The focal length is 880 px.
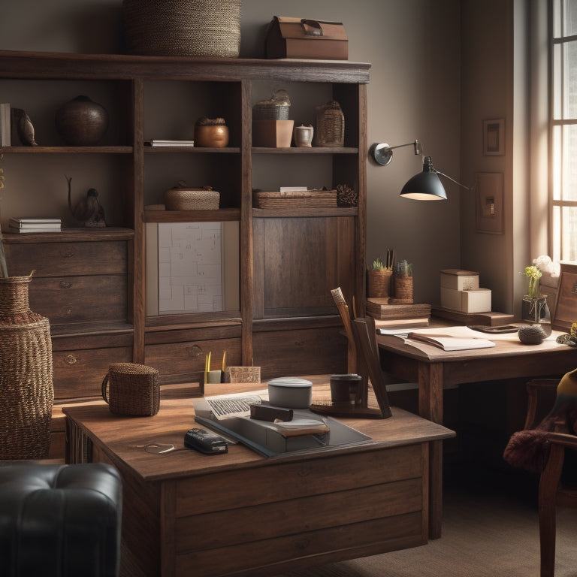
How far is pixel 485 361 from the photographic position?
13.4 feet

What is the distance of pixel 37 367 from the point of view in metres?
4.10

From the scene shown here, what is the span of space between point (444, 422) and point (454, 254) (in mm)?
1030

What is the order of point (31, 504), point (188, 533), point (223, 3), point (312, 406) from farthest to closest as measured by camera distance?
1. point (223, 3)
2. point (312, 406)
3. point (188, 533)
4. point (31, 504)

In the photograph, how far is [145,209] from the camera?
454 cm

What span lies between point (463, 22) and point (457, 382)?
2.37m

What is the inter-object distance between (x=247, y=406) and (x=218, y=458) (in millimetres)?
597

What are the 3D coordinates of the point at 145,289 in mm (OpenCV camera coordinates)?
(-736, 6, 4512)

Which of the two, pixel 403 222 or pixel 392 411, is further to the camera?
pixel 403 222

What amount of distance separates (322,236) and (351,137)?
596mm

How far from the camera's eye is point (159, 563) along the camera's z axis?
301 cm

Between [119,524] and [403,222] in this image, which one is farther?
[403,222]

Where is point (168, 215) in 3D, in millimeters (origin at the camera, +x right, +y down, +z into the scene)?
(-618, -374, 4523)

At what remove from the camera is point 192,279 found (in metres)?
4.62

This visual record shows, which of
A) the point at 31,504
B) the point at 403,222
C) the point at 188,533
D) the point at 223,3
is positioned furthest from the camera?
the point at 403,222

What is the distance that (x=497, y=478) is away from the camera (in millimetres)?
4840

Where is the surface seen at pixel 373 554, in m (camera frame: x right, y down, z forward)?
(0.33, 1.03, 3.40)

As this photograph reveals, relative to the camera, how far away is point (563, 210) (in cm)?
478

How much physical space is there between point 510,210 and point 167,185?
6.27ft

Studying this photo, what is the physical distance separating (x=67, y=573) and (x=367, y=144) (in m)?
3.43

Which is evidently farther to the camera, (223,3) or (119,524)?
(223,3)

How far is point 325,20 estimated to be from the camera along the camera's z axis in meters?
5.00

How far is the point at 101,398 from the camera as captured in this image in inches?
177
